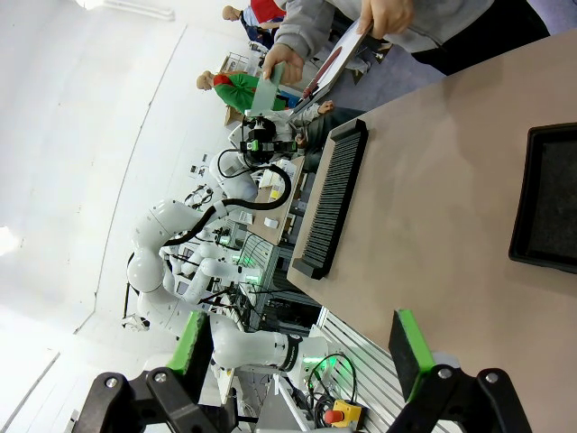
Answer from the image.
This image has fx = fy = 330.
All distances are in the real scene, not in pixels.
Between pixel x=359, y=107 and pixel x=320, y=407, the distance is 2.95 m.
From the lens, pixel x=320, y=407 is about 0.93 m away.
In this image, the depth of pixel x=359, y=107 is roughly 3.18 m.
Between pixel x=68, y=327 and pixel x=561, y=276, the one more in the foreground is pixel x=561, y=276.
